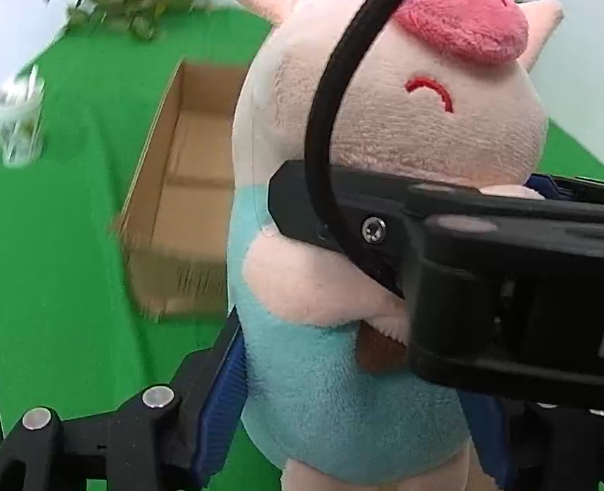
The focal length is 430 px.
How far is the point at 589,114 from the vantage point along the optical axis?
0.706m

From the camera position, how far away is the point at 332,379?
0.102 metres

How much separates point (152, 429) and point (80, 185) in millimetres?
396

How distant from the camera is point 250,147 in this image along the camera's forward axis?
110mm

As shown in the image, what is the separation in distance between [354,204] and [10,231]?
1.249 feet

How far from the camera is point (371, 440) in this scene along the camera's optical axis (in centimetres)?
10.7

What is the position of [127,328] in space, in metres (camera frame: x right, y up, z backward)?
(-0.129, -0.063, -0.295)

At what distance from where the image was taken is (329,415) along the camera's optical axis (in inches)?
4.13

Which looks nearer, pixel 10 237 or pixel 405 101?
pixel 405 101

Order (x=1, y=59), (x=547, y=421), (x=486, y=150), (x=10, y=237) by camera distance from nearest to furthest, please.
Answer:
(x=547, y=421)
(x=486, y=150)
(x=10, y=237)
(x=1, y=59)

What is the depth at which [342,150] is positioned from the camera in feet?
0.310

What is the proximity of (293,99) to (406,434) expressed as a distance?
91 mm

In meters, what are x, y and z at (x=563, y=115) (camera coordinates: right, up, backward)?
(0.555, 0.267, -0.762)

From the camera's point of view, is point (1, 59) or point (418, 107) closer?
point (418, 107)

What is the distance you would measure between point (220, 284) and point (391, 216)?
231mm

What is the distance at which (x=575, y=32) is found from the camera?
0.672 m

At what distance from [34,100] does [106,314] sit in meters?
0.275

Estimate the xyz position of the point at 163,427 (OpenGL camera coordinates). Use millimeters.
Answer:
(-28, -36, -77)

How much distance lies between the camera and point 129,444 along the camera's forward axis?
69 mm

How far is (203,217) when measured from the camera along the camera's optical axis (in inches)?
15.29

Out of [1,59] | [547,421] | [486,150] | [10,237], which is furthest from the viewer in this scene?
[1,59]

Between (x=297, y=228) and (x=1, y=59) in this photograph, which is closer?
(x=297, y=228)

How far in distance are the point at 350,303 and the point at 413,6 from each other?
6.9 centimetres
